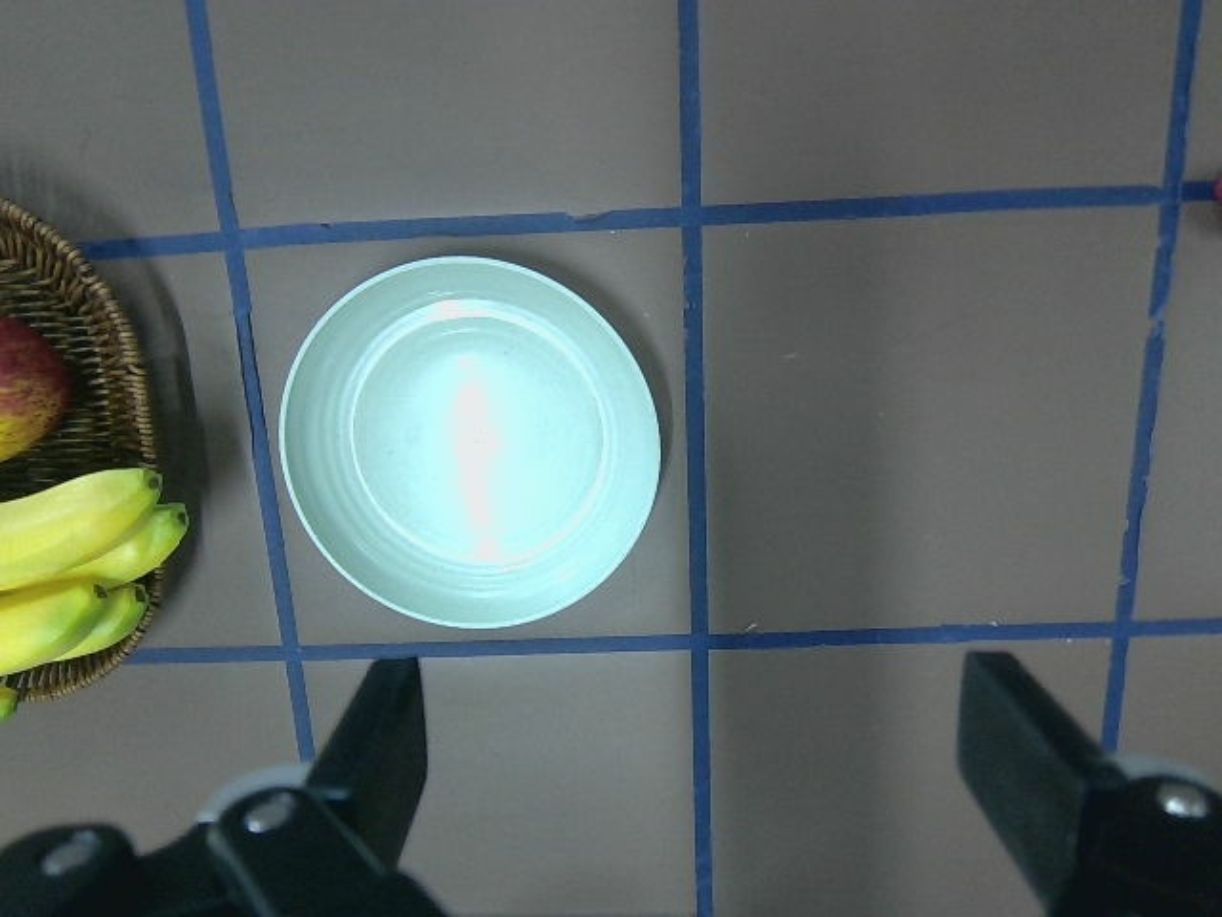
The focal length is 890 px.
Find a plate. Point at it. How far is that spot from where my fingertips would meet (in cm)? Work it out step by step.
Where the fingertips would meet: pixel (690, 673), depth ≈ 15.9 cm
Plate: pixel (472, 444), depth ≈ 47.9 cm
Ahead = object depth - fingertip depth = 47.9 - 15.9 = 32.0 cm
Right of the fingertips ≈ -9.4 cm
Down from the fingertips ≈ -4.5 cm
Distance = sqrt(ahead^2 + right^2 + down^2) = sqrt(32.0^2 + (-9.4)^2 + (-4.5)^2) = 33.7 cm
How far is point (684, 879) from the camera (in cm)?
55.7
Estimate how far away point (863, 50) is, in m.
0.43
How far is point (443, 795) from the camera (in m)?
0.55
